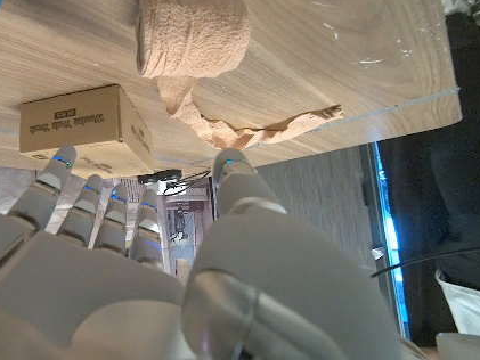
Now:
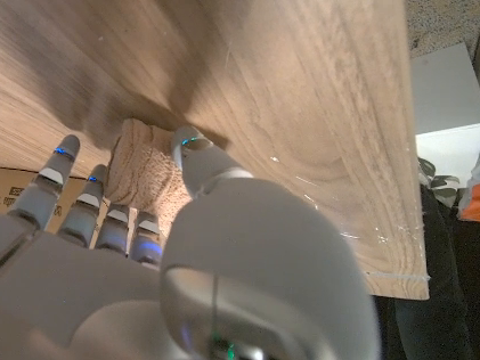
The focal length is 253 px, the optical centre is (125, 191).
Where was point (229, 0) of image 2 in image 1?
out of view
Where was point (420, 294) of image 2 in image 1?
[452, 115]
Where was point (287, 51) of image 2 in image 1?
out of view
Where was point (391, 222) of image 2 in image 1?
[412, 27]
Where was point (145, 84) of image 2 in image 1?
out of view
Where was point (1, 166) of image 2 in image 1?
[39, 99]
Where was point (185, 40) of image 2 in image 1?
out of view
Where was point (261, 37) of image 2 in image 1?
out of view
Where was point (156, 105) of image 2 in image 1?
out of view
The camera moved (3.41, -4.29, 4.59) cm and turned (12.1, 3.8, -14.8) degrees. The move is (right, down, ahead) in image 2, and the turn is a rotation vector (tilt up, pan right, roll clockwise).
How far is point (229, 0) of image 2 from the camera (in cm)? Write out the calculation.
Match in image 1: out of view, so can't triangulate
Depth by eye ≈ 9.4 cm
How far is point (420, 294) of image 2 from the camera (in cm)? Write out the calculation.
Match in image 1: (452, 115)
Lens distortion: small, but non-square pixels can throw off triangulation
Depth by eye ≈ 44.5 cm
